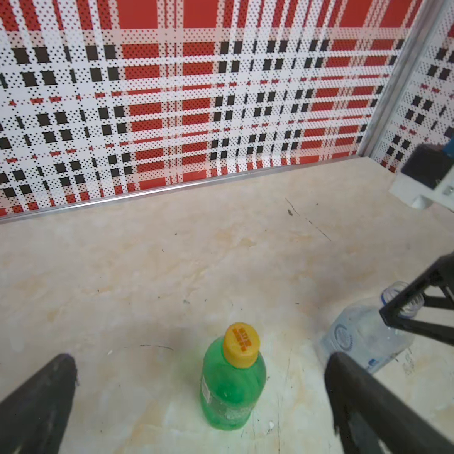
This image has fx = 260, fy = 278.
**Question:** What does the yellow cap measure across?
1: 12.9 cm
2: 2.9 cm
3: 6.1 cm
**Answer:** 2

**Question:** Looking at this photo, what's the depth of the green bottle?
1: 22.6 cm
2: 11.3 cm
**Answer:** 1

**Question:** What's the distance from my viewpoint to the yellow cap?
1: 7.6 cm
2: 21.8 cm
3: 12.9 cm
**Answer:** 2

